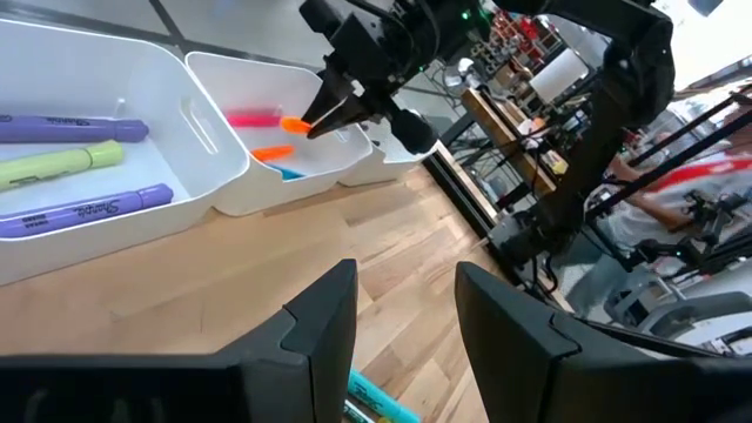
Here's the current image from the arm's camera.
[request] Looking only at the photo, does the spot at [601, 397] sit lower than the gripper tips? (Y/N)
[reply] Y.
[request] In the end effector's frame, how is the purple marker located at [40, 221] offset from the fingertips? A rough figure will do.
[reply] You'd move 22 cm to the left, 3 cm down and 12 cm forward.
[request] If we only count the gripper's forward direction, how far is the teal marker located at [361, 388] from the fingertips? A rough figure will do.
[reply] Close to 16 cm.
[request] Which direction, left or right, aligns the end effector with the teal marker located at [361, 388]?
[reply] Easy: left.
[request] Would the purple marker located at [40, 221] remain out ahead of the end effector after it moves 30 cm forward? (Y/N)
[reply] N
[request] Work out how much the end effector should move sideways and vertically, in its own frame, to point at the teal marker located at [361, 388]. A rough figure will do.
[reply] To center the teal marker located at [361, 388] on the tool axis, the gripper moves 3 cm to the left and 20 cm down.
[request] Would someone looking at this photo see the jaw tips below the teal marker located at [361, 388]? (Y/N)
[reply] N.
